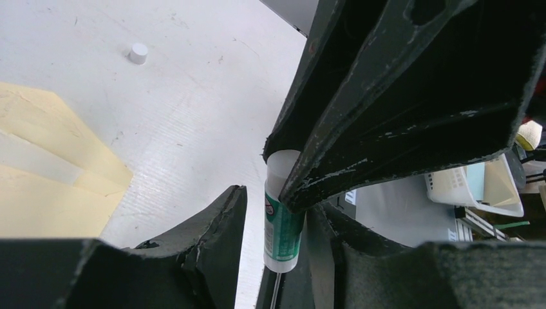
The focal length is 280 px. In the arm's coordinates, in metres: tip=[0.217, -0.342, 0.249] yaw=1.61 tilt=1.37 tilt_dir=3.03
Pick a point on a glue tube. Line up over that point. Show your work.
Glue tube: pixel (282, 222)
Spot straight below the gripper: (273, 192)
Error right in the picture ≈ -0.005 m (as if seen from straight overhead; perspective puts the point's pixel right of the landing spot)
Error up in the picture ≈ -0.020 m
Picture right, in the arm's axes = (cos(yaw), sin(yaw)) = (cos(1.61), sin(1.61)) = (-0.039, 0.999)
Picture up, in the arm's axes = (-sin(yaw), cos(yaw)) = (-0.999, -0.039)
Move = error right × picture right + error up × picture up = -0.005 × (-0.039, 0.999) + (-0.020) × (-0.999, -0.039) = (0.020, -0.004) m
New position = tip + move = (0.217, -0.342) + (0.020, -0.004) = (0.237, -0.346) m
Distance to move = √(0.020² + (-0.004)²) = 0.02040 m
Already lined up (within 0.02 m)? 0.02040 ≥ 0.02, so no
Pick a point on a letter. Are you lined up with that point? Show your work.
Letter: pixel (31, 159)
Spot straight below the gripper: (273, 192)
Error right in the picture ≈ -0.130 m
Error up in the picture ≈ 0.067 m
Picture right, in the arm's axes = (cos(yaw), sin(yaw)) = (cos(1.61), sin(1.61)) = (-0.039, 0.999)
Picture up, in the arm's axes = (-sin(yaw), cos(yaw)) = (-0.999, -0.039)
Move = error right × picture right + error up × picture up = -0.130 × (-0.039, 0.999) + 0.067 × (-0.999, -0.039) = (-0.062, -0.132) m
New position = tip + move = (0.217, -0.342) + (-0.062, -0.132) = (0.155, -0.474) m
Distance to move = √((-0.062)² + (-0.132)²) = 0.146 m
Lined up (within 0.02 m)? 0.146 ≥ 0.02, so no
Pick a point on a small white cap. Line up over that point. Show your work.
Small white cap: pixel (138, 53)
Spot straight below the gripper: (273, 192)
Error right in the picture ≈ -0.070 m
Error up in the picture ≈ 0.229 m
Picture right, in the arm's axes = (cos(yaw), sin(yaw)) = (cos(1.61), sin(1.61)) = (-0.039, 0.999)
Picture up, in the arm's axes = (-sin(yaw), cos(yaw)) = (-0.999, -0.039)
Move = error right × picture right + error up × picture up = -0.070 × (-0.039, 0.999) + 0.229 × (-0.999, -0.039) = (-0.226, -0.079) m
New position = tip + move = (0.217, -0.342) + (-0.226, -0.079) = (-0.009, -0.421) m
Distance to move = √((-0.226)² + (-0.079)²) = 0.239 m
Already lined up (within 0.02 m)? 0.239 ≥ 0.02, so no
